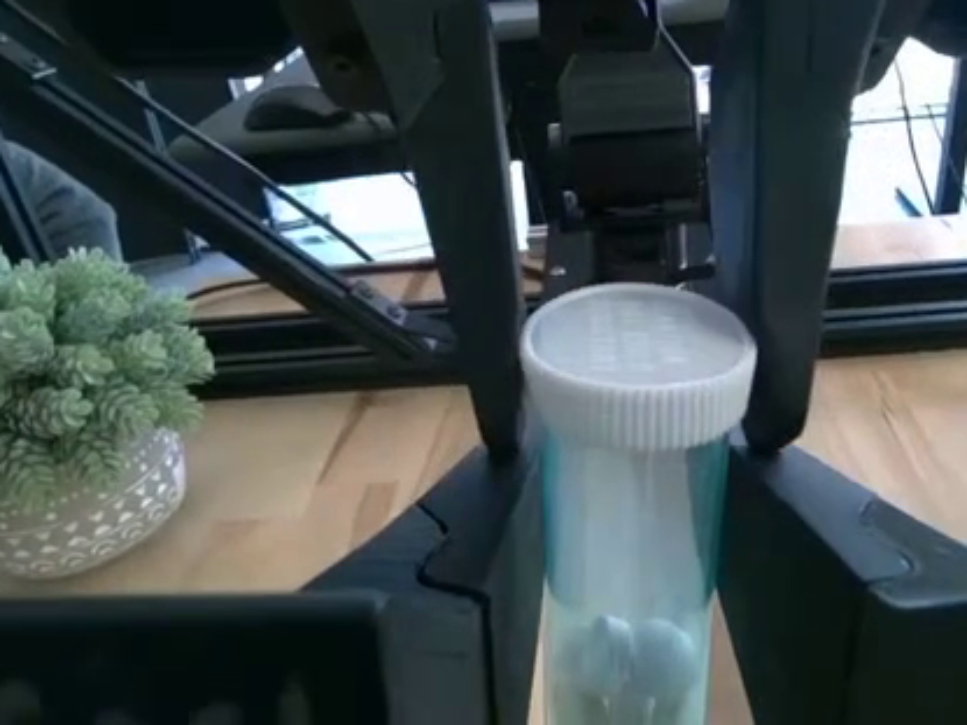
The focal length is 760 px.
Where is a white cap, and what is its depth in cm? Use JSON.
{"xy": [639, 353], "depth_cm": 8.6}
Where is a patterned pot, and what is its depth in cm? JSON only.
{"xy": [47, 546], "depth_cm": 31.9}
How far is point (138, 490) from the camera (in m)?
0.34
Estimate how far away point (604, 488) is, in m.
0.09
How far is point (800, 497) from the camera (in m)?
0.07
